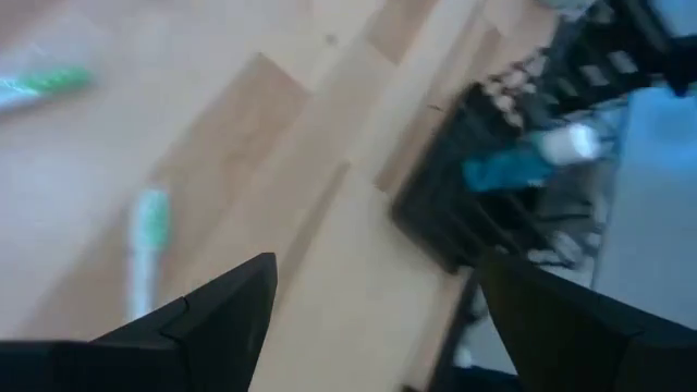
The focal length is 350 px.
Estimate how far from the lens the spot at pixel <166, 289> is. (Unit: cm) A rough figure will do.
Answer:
Approximately 19 cm
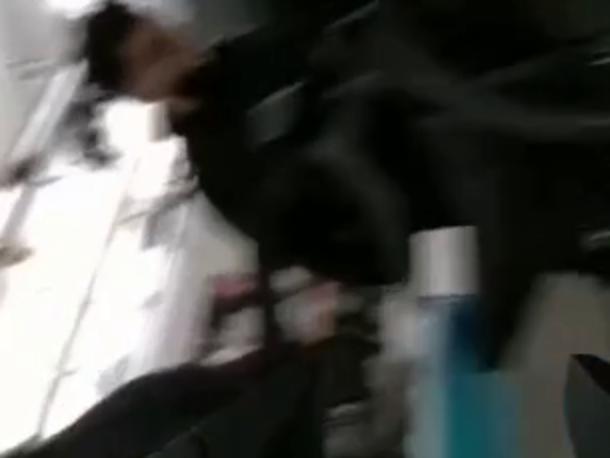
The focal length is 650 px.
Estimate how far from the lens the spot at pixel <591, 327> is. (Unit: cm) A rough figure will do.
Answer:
Approximately 228 cm
